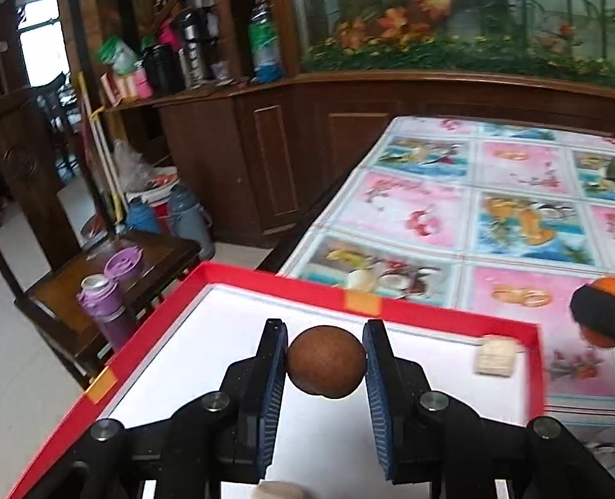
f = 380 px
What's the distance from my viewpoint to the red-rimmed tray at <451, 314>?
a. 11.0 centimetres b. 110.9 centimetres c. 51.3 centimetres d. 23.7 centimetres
d. 23.7 centimetres

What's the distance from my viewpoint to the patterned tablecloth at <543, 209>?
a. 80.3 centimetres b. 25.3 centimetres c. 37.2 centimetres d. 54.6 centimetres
c. 37.2 centimetres

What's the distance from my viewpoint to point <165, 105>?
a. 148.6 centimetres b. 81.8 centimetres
a. 148.6 centimetres

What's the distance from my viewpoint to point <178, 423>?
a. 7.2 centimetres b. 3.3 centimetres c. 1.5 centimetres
a. 7.2 centimetres

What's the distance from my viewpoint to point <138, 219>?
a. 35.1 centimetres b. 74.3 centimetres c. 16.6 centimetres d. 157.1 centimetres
d. 157.1 centimetres

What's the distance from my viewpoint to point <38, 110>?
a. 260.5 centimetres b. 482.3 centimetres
a. 260.5 centimetres

